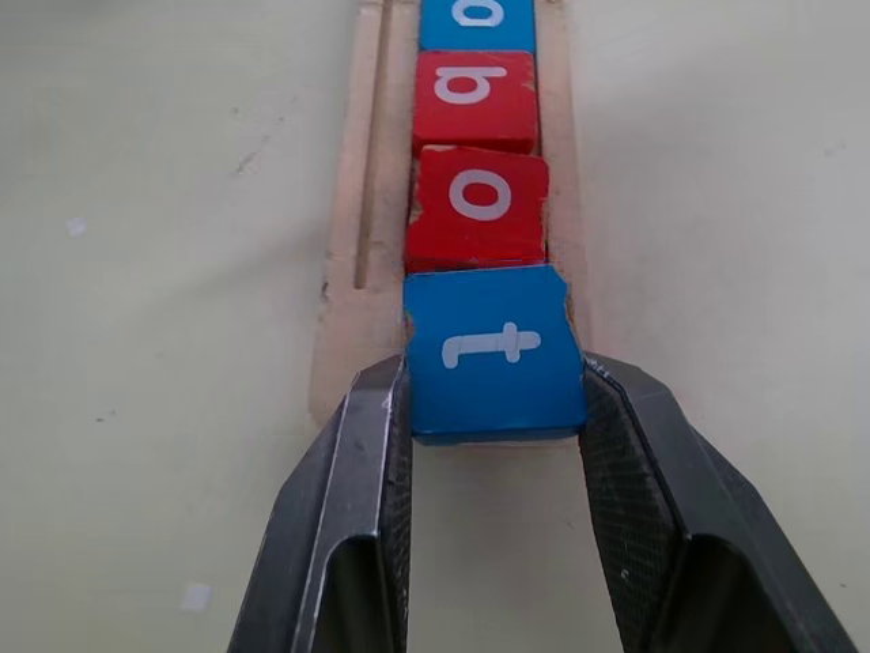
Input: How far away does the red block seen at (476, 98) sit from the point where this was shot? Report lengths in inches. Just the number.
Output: 4.9
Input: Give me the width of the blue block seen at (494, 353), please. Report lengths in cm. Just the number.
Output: 3.0
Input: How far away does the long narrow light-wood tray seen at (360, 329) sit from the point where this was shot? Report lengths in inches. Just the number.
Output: 4.5
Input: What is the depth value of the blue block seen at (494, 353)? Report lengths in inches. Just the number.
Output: 3.8
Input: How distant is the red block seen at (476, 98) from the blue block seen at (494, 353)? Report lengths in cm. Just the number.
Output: 6.5
